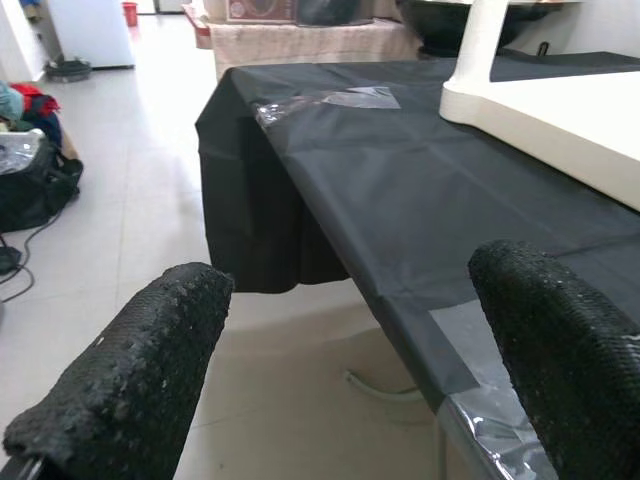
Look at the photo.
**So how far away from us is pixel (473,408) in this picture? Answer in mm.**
Roughly 171 mm.

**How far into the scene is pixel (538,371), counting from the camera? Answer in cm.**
Roughly 7.6 cm.

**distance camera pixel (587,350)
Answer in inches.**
Roughly 2.5 in.

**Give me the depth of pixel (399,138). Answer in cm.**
Roughly 41.2 cm.

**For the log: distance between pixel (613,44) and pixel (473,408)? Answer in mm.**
Roughly 1045 mm.

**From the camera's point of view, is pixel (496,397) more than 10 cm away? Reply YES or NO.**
YES.

